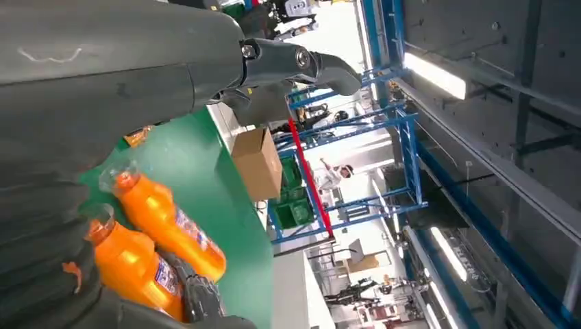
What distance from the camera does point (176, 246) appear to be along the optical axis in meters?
0.440

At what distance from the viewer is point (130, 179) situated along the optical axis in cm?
40.4

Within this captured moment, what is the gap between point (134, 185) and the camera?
40.6 cm

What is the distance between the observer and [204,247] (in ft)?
1.583

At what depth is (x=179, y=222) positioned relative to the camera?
0.447 m

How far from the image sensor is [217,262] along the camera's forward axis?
505mm

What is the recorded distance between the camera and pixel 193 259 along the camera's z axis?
0.460m
